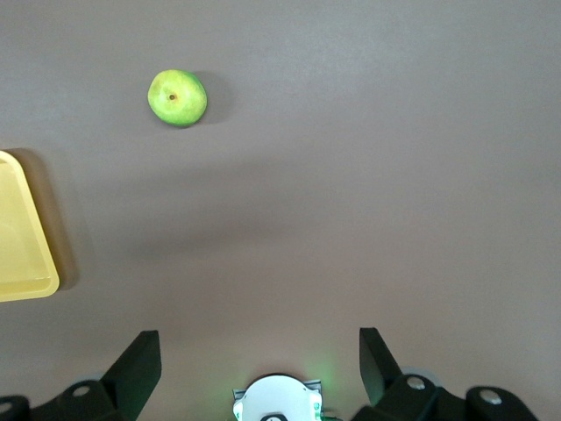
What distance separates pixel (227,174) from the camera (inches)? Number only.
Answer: 22.7
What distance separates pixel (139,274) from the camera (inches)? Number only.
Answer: 24.8
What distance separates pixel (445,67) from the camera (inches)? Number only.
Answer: 20.9
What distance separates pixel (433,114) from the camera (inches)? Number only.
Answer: 21.7
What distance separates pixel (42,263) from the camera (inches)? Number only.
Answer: 24.0
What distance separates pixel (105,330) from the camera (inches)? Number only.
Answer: 26.1
